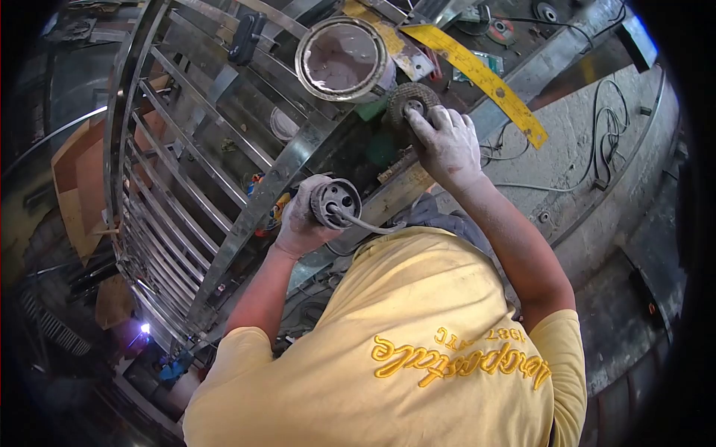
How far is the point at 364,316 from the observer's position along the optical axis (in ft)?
0.730

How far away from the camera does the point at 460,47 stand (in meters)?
0.250

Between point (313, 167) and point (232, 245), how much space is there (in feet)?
1.007

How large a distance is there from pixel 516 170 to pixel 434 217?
0.869m

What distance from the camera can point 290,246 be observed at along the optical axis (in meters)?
0.350

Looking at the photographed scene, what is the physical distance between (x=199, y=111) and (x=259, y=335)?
57.8 cm

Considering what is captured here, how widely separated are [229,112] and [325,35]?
4.159ft

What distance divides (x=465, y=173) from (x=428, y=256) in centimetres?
12.3

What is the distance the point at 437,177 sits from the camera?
29.9 cm

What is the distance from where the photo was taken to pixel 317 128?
383 millimetres

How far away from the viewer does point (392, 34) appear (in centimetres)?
27.1

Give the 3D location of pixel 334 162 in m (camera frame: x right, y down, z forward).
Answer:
(-0.024, -0.116, 0.504)

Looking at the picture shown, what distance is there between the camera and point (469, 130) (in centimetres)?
27.6

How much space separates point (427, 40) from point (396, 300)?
0.369 meters

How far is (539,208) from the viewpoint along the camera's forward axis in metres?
0.974

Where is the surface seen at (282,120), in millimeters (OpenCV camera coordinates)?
(-145, -220, 489)

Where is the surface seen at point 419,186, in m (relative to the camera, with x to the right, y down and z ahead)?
(0.127, -0.048, 0.375)

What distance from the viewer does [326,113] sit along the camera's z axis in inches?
13.40
